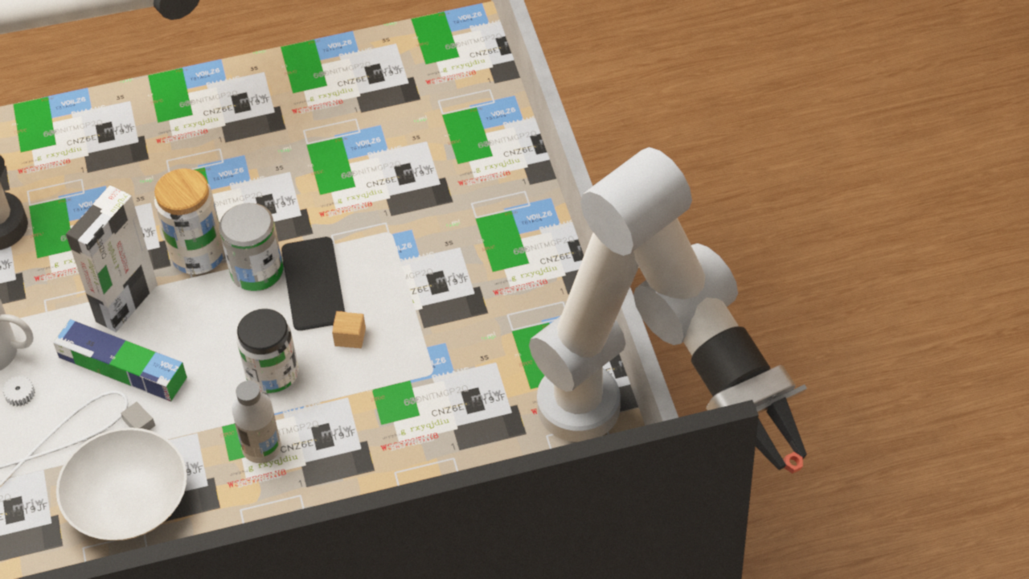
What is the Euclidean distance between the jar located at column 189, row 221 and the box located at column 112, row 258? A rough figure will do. 0.1 m
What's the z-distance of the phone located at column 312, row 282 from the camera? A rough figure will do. 2.8 m
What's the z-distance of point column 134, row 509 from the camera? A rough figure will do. 2.6 m
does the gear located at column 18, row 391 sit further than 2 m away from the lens yes
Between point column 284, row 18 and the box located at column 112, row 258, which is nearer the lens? the box located at column 112, row 258
